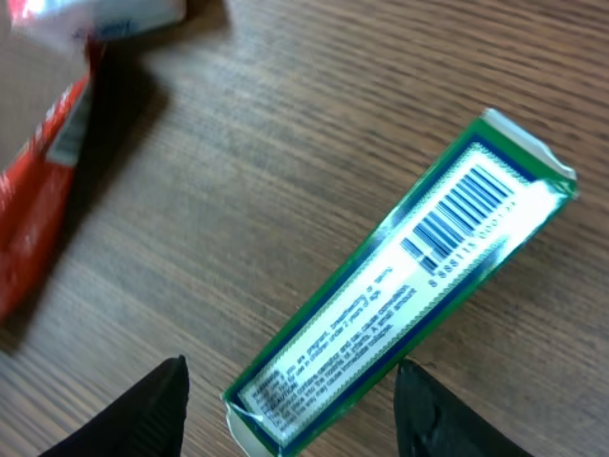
1. In the image from the wrist camera, what shift lines the gripper up on the green snack packet seen at (495, 188)? Answer in a sentence.
In the plane normal to the approach direction, the tool must move to align with the green snack packet seen at (495, 188) by 4.1 centimetres right and 4.4 centimetres up.
2. How far past the fingertips, in the pointing direction, is the green snack packet seen at (495, 188)? Answer in a sentence.
For the fingertips to be even with the green snack packet seen at (495, 188), the arm must advance 0.6 centimetres.
